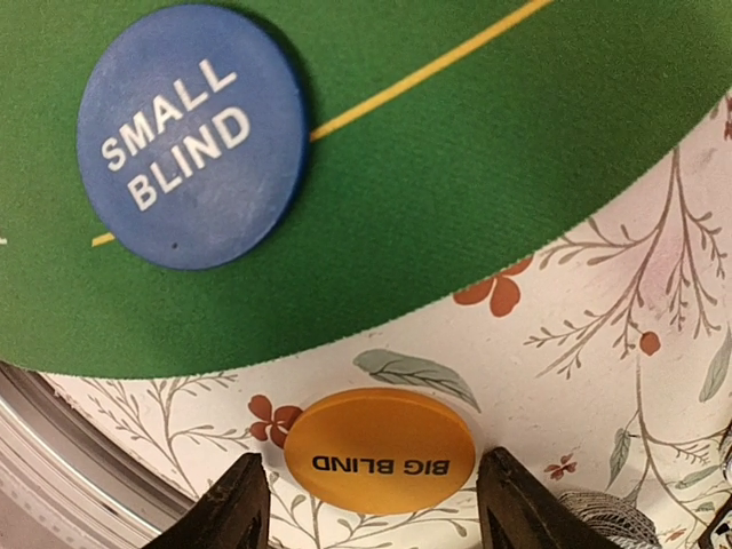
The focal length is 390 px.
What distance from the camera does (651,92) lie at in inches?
2.09

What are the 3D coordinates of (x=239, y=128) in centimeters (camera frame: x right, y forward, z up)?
(-2.1, 5.7, 2.3)

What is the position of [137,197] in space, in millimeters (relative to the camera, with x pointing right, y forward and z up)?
(-43, 63, 14)

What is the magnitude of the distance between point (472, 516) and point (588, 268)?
8.6 cm

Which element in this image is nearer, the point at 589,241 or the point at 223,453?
the point at 589,241

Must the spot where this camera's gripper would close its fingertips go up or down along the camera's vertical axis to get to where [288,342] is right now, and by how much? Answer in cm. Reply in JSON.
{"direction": "up", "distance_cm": 3.8}

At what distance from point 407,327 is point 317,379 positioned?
0.078 feet

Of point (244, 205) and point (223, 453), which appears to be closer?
point (244, 205)

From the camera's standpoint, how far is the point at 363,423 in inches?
3.33

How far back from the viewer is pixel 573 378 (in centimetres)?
8.1

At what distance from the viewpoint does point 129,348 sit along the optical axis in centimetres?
8.2

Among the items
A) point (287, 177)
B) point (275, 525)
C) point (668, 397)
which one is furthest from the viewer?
point (275, 525)

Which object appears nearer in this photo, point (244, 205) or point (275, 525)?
point (244, 205)

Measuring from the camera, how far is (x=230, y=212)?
0.063 meters

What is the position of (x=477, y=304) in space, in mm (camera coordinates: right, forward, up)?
(22, 75, -6)

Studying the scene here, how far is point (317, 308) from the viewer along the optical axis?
74 millimetres

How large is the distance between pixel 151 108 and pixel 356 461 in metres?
0.090

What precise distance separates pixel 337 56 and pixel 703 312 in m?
0.101

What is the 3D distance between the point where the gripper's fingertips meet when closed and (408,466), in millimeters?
10

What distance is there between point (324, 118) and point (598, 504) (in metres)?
0.130

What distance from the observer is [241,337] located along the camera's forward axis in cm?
7.8

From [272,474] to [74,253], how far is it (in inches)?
3.11

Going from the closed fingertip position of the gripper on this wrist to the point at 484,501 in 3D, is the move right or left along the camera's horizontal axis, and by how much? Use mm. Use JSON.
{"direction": "right", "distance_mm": 30}

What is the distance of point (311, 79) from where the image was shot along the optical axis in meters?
0.058

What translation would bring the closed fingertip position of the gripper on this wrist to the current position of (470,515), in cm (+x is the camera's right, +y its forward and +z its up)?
(3.1, 1.0, -2.4)

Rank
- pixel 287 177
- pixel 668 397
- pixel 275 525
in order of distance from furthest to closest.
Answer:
pixel 275 525 → pixel 668 397 → pixel 287 177

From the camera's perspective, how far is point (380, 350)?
80 millimetres
